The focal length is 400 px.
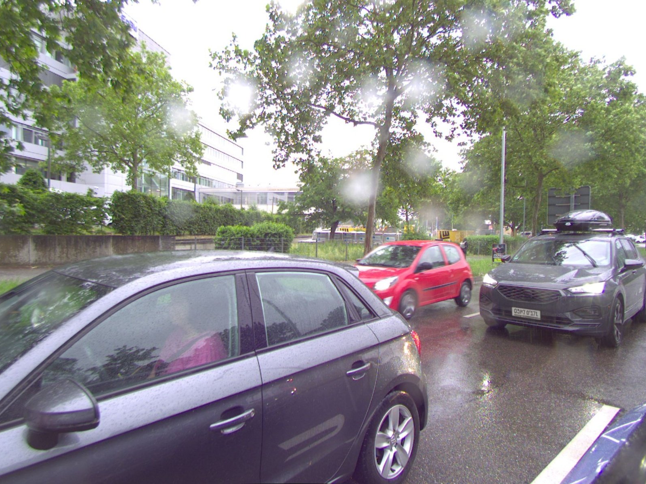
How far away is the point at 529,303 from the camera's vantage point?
6182 mm

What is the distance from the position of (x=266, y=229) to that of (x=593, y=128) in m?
16.9

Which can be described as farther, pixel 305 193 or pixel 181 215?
pixel 305 193

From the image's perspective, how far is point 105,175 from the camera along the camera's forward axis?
1961 inches

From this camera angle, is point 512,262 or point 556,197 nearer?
point 512,262

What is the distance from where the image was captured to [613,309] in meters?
5.86

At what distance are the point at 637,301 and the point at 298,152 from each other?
9.27 m

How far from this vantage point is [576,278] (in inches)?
236

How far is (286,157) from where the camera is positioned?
14.2 meters

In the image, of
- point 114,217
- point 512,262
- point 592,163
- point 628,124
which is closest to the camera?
point 512,262

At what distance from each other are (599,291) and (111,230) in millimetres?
16572

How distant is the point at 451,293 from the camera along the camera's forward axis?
29.5ft

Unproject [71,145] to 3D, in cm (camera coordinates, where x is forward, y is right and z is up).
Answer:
(2722, -1793, 661)

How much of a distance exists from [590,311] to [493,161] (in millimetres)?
20158

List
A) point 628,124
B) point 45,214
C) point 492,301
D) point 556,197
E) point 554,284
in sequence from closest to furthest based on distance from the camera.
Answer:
point 554,284
point 492,301
point 45,214
point 628,124
point 556,197

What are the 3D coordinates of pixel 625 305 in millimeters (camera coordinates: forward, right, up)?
(6168, 4358, -875)

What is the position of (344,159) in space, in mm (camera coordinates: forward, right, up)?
(35011, 1820, 6969)

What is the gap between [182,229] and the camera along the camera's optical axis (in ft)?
71.6

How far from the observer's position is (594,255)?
24.2ft

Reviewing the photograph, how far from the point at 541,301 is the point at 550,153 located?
2255 cm

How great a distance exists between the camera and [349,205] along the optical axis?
1299 inches

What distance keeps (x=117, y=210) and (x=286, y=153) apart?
8.20 meters

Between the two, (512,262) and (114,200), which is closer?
(512,262)
